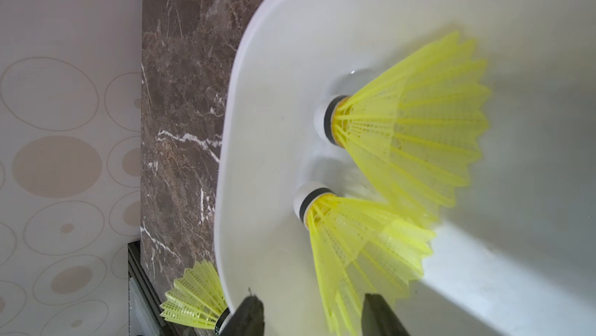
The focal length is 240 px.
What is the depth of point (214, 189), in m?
0.272
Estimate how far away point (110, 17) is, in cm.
39.1
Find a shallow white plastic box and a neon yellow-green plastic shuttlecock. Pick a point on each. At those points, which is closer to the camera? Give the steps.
Shallow white plastic box: pixel (534, 303), depth ~ 10.2 cm
Neon yellow-green plastic shuttlecock: pixel (194, 305), depth ~ 24.1 cm
Compare the depths: 10.2 < 24.1
Closer: shallow white plastic box
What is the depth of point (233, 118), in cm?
12.3
